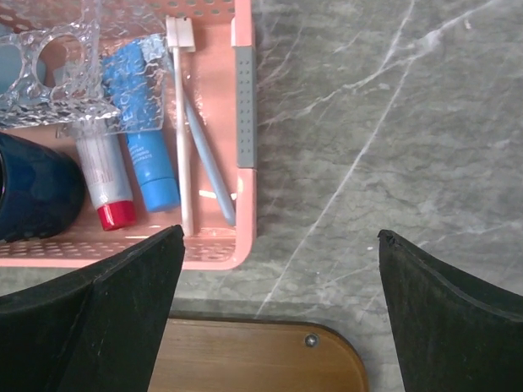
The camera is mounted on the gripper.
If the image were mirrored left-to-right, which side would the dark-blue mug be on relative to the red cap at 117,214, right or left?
right

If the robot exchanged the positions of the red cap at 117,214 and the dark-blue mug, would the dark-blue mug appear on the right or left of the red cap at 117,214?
right

